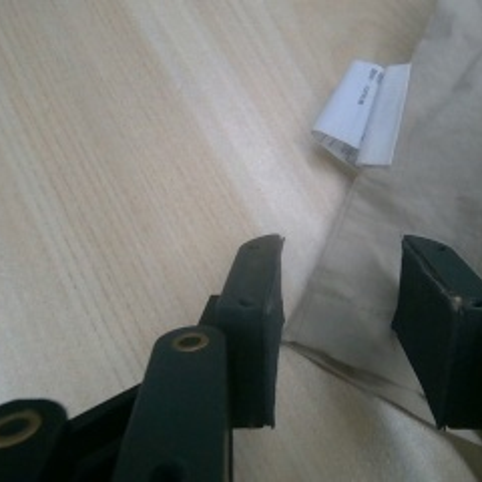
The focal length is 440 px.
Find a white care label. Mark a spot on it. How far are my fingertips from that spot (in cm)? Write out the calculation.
Where the fingertips would meet: at (335, 267), depth: about 11.2 cm
White care label: at (356, 127), depth: about 12.5 cm
Ahead = object depth - fingertip depth = 12.5 - 11.2 = 1.3 cm
Right of the fingertips: about 0.7 cm
Down from the fingertips: about -3.9 cm
Straight-line distance = sqrt(ahead^2 + right^2 + down^2) = sqrt(1.3^2 + 0.7^2 + (-3.9)^2) = 4.2 cm
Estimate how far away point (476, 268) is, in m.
0.094
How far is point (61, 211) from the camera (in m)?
0.120
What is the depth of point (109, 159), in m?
0.126
